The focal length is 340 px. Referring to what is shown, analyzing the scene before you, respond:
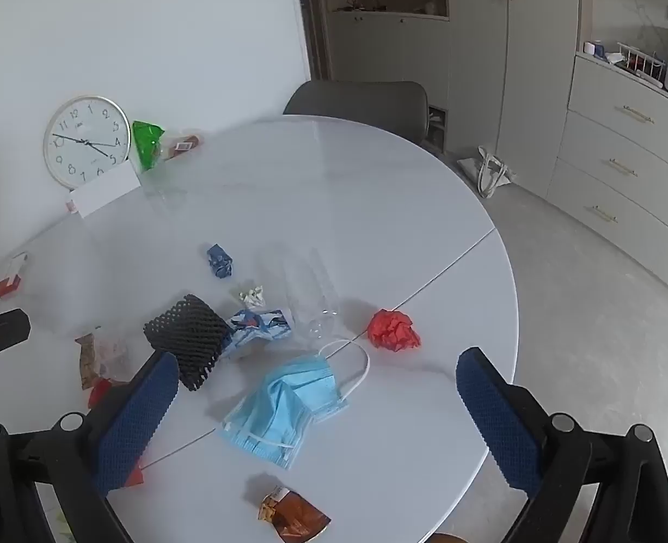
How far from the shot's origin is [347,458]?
1.050 ft

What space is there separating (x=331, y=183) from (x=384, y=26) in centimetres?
201.7

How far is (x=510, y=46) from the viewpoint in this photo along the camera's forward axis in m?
1.33

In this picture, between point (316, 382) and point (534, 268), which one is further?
point (534, 268)

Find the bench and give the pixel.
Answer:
(318, 182)

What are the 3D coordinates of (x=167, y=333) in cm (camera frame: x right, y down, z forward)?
(-23.1, 8.8, 42.3)

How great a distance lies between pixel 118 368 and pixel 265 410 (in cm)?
25.1

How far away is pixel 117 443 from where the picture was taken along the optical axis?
0.212 ft

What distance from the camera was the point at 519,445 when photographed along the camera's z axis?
6.6 cm

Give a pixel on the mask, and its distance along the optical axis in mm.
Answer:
(280, 411), 324 mm

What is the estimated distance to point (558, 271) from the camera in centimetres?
140.4

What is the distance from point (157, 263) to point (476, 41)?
197.6cm

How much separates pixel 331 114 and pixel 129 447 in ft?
3.41

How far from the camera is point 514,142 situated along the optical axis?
66.89 inches

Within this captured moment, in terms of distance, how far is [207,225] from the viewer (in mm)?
619

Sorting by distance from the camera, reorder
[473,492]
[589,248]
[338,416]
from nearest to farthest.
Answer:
[338,416]
[473,492]
[589,248]

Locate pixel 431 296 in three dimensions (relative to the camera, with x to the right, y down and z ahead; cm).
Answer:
(13.7, 3.6, 45.9)

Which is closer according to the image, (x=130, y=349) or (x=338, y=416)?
(x=338, y=416)

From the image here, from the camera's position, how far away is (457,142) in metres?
2.06
